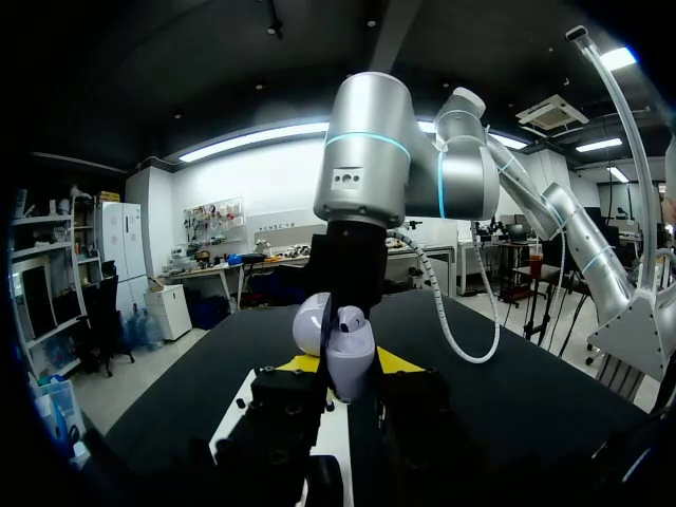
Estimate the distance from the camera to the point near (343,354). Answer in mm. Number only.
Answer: 100
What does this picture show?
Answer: A wide-angle view of a workshop or lab where a silver robot arm reaches over a black table, with a small white object at its gripper and shelves and workbenches in the background.
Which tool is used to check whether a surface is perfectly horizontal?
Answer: A spirit level
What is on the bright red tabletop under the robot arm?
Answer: The tabletop is black, not red.
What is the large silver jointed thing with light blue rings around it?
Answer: A robot arm
